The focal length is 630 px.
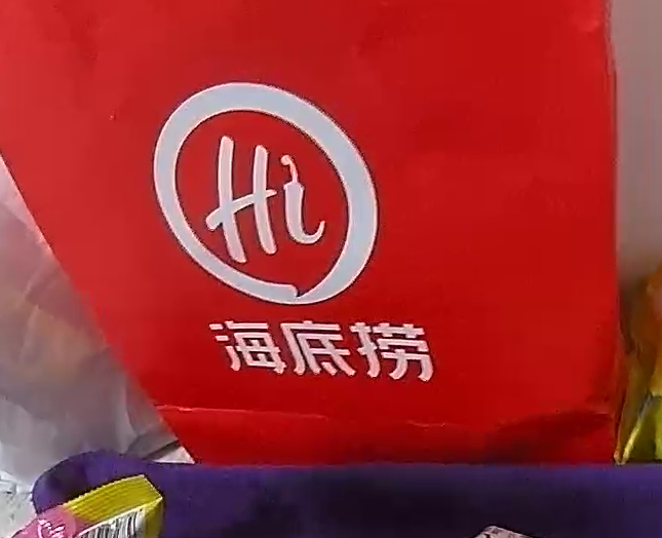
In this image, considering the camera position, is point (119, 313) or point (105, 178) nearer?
point (105, 178)

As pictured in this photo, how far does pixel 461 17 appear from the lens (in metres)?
0.15

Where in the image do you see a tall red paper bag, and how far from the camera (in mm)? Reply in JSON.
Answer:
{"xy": [328, 141], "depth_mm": 186}

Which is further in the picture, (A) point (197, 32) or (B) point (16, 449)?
(B) point (16, 449)

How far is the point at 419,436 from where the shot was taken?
24.9cm

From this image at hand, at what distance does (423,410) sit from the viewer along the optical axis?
23.9cm

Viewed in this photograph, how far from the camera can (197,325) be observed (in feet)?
0.86

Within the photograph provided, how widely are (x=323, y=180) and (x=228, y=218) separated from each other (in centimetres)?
4.1

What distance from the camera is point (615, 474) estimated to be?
212mm

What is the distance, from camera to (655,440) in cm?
22.5

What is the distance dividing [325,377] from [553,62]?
152 mm

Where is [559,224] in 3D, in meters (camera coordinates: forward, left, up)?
(0.172, -0.064, 0.014)

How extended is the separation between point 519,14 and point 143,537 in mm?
227

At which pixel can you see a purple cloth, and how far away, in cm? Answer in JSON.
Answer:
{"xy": [411, 522], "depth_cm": 24.8}

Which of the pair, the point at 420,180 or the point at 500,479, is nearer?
the point at 420,180

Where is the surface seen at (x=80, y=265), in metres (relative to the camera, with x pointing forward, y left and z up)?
(0.263, 0.110, 0.007)

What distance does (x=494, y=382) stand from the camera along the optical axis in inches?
8.52

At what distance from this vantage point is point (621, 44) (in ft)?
0.82

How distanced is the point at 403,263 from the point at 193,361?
0.396 feet
